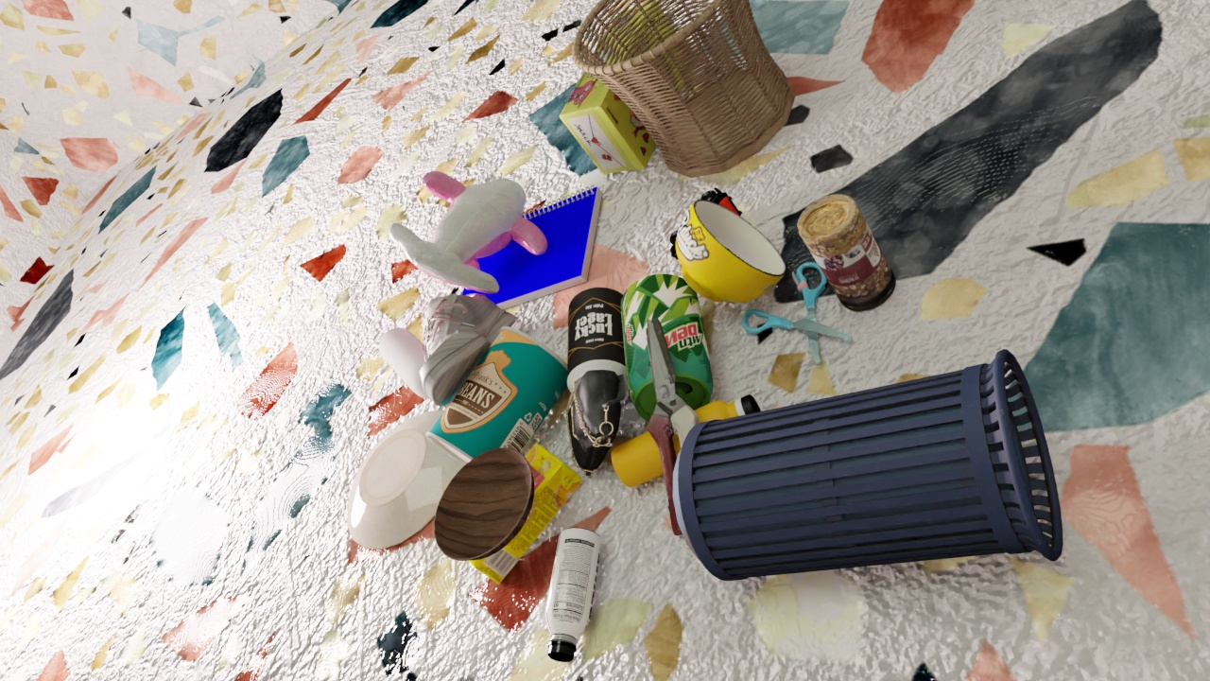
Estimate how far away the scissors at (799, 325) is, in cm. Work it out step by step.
Edges: (747, 332), (821, 269)
Actual size across the view ~ 9.6 cm
Size in pixels = sqrt((821 - 747)**2 + (332 - 269)**2) = 97 px
Focal length ~ 870 px
Depth = focal length * actual size / size in pixels = 870 * 9.6 / 97 = 86.1 cm
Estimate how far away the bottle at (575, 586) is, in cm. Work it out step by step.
Edges: (580, 528), (561, 661)
Actual size across the view ~ 12.1 cm
Size in pixels = sqrt((580 - 561)**2 + (661 - 528)**2) = 134 px
Depth = focal length * actual size / size in pixels = 870 * 12.1 / 134 = 78.6 cm
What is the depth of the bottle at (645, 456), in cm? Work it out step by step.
Edges: (616, 471), (757, 403)
Actual size across the view ~ 14.7 cm
Size in pixels = sqrt((757 - 616)**2 + (471 - 403)**2) = 157 px
Depth = focal length * actual size / size in pixels = 870 * 14.7 / 157 = 81.5 cm
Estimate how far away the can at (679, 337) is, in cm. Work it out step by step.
Edges: (670, 274), (692, 408)
Actual size across the view ~ 13.7 cm
Size in pixels = sqrt((692 - 670)**2 + (408 - 274)**2) = 136 px
Depth = focal length * actual size / size in pixels = 870 * 13.7 / 136 = 87.6 cm
